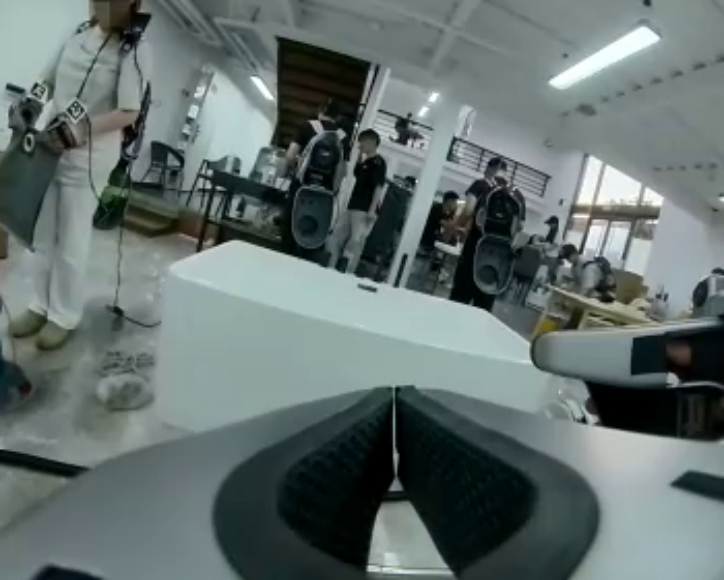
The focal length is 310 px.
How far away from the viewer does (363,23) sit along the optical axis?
2558mm

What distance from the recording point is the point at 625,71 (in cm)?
172.4

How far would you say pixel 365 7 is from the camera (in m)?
2.254

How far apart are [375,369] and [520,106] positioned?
363.5 cm

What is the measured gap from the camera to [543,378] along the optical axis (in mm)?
1066

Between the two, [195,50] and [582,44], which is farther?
[195,50]

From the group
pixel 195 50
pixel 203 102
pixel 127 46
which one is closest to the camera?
pixel 127 46

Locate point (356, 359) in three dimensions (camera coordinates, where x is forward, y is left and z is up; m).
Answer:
(0.975, 0.017, -0.216)

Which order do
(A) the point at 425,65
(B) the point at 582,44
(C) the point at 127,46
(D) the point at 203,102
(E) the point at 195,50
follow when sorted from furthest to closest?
(D) the point at 203,102 → (E) the point at 195,50 → (A) the point at 425,65 → (B) the point at 582,44 → (C) the point at 127,46

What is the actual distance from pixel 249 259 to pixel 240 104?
4.844m

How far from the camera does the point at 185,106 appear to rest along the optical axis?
144.75 inches

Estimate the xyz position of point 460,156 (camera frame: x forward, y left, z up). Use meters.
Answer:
(4.131, -1.437, 1.938)

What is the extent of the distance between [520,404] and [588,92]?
3203 mm

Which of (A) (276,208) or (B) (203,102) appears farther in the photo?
(B) (203,102)

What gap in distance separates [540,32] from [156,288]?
3567 mm

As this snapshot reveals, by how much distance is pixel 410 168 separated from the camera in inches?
180.52

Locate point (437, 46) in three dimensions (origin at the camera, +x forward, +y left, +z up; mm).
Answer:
(2392, -707, 2341)

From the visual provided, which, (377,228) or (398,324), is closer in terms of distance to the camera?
(398,324)

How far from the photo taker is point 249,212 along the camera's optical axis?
3.731 m

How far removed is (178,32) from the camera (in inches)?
108.14

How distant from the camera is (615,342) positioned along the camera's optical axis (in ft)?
0.425

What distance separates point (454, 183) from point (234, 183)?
3.030 m

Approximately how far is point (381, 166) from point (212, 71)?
322.7 cm
